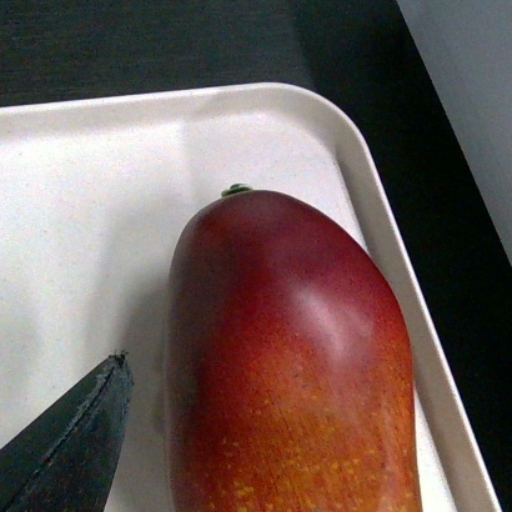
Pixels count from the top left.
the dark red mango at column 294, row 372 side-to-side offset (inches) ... 0.3 left
